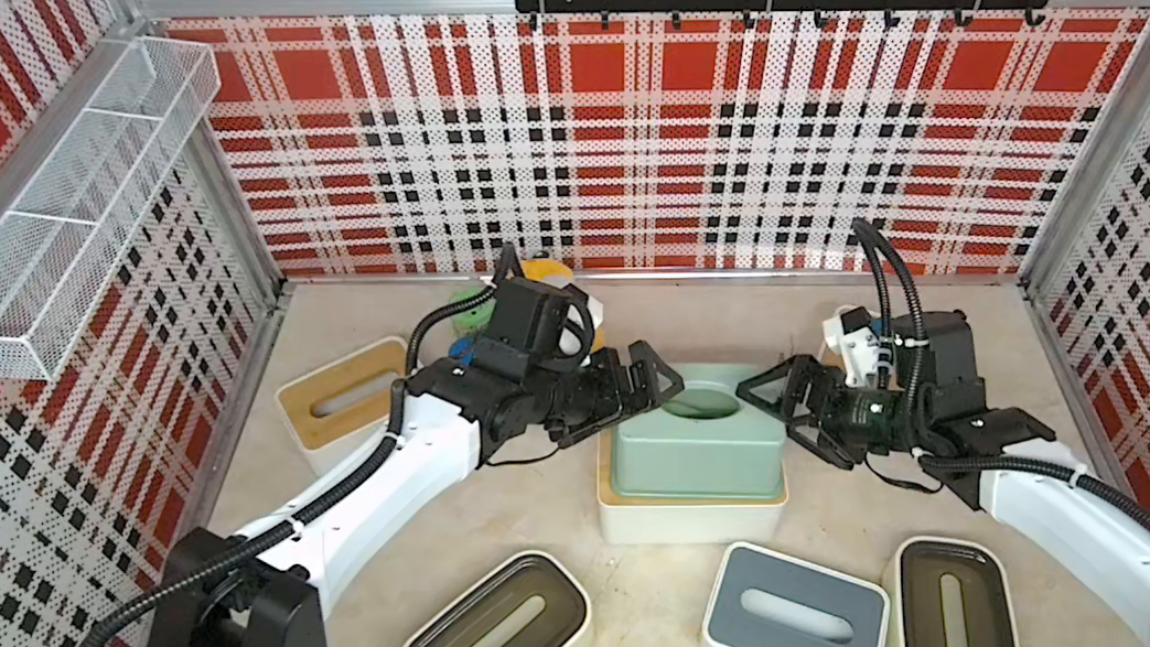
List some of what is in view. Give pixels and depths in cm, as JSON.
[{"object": "white box grey lid", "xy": [774, 623], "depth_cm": 87.4}]
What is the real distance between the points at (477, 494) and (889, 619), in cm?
49.2
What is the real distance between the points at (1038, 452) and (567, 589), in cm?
47.6
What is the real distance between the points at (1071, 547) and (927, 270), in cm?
78.8
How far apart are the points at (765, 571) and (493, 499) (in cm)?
33.9
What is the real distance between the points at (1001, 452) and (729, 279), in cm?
74.1
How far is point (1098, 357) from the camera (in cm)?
112.2
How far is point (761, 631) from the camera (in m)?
0.86
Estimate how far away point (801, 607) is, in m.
0.86
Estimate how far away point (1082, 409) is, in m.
1.14
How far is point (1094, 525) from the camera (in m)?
0.53
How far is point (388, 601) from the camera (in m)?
0.92
